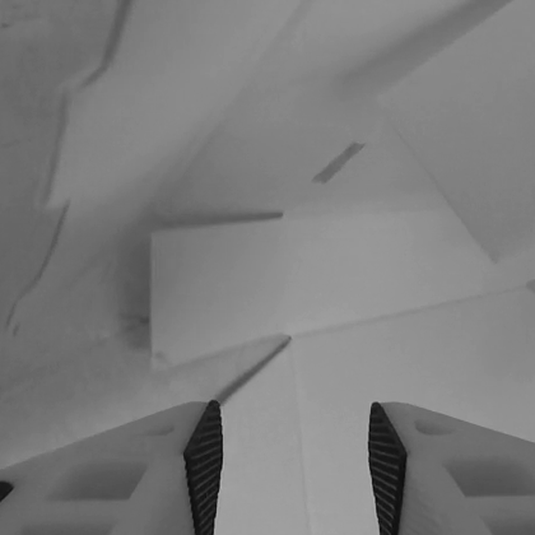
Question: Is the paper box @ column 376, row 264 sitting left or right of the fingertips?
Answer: right

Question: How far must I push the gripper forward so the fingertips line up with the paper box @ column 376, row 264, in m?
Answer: 0.093m

